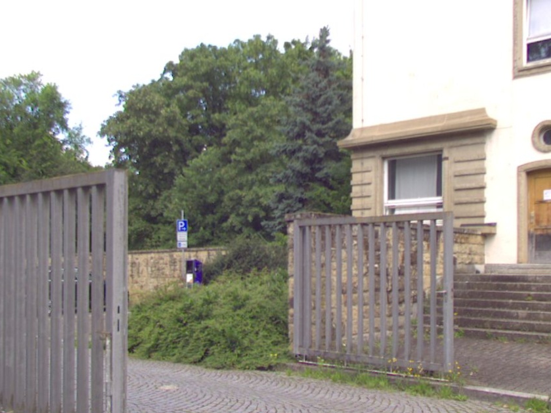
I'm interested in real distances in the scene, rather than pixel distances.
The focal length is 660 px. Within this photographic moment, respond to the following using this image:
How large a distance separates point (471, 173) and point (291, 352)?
7579 mm

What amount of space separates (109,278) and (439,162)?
1374 centimetres

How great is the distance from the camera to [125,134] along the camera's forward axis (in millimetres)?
49617

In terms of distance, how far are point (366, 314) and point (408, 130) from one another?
22.2 feet

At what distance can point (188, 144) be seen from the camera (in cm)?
6043

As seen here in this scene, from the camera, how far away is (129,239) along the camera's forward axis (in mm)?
4845

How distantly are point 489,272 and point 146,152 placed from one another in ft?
122

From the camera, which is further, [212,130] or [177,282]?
[212,130]

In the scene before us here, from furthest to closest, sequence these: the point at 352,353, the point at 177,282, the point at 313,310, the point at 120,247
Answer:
the point at 177,282 > the point at 352,353 > the point at 313,310 > the point at 120,247

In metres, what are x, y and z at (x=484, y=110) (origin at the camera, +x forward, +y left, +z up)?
(15.88, -4.96, 2.20)

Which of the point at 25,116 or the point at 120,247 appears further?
the point at 25,116

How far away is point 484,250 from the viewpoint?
15505mm

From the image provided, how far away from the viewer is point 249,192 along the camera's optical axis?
4041cm

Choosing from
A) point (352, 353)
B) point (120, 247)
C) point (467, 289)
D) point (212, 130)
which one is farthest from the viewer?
point (212, 130)

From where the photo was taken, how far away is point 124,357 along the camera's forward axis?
41.1 feet

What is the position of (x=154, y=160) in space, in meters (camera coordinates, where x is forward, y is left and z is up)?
(49.17, 9.08, 3.33)

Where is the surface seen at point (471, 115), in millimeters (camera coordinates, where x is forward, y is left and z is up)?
(16079, -4701, 2109)

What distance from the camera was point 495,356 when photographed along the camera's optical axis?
404 inches

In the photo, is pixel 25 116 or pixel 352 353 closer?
pixel 352 353

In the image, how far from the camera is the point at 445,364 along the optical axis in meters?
8.54

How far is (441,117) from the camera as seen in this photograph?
16623 mm

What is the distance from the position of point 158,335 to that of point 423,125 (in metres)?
8.76

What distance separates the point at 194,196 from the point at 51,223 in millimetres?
35140
